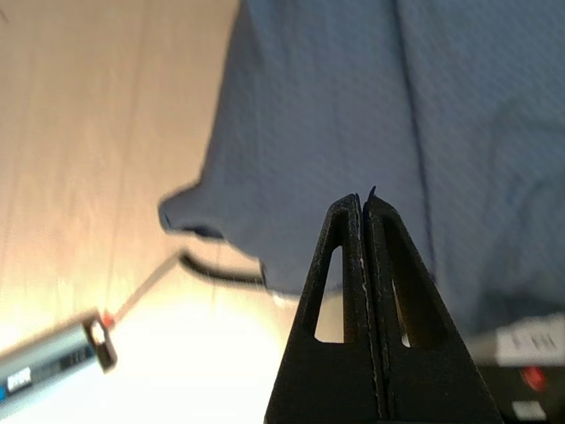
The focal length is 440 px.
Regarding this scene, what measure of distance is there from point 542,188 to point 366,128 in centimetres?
13.0

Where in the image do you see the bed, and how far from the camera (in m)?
(531, 145), 0.278 m

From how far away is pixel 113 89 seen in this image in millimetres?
898

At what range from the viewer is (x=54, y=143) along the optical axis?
0.898 meters

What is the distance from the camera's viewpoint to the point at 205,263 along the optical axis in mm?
881

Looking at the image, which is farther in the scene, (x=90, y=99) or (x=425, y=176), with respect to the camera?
(x=90, y=99)

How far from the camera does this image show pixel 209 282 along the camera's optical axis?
87.7 centimetres

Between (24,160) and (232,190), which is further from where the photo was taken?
(24,160)

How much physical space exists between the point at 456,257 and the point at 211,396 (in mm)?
686

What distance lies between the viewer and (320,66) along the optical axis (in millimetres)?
291

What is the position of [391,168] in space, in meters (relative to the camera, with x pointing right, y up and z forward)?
(0.075, 0.030, 0.297)

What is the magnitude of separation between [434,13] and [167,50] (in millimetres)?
734

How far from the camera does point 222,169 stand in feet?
1.103

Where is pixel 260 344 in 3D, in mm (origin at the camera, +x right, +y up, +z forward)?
(-42, -264, 873)

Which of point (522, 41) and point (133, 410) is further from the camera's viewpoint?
point (133, 410)

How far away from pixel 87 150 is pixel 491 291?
794 mm

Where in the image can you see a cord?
(42, 367)

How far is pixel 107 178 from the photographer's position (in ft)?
2.931

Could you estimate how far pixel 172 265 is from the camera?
88.3 centimetres
